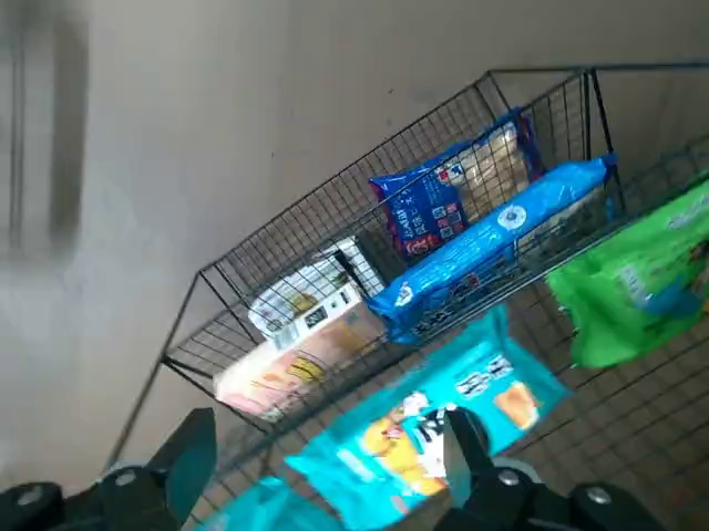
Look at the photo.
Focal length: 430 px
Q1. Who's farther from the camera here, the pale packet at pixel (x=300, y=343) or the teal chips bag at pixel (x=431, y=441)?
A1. The pale packet.

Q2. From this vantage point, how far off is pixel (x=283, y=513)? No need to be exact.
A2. 21 centimeters.

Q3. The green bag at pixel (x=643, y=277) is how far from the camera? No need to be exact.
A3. 16 centimeters.

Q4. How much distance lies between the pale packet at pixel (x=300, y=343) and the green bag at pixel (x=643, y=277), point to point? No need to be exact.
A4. 26 centimeters.

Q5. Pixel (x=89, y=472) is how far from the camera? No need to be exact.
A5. 63 centimeters.

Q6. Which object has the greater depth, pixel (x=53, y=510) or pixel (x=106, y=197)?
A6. Pixel (x=106, y=197).

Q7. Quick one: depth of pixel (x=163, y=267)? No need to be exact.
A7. 56 centimeters.

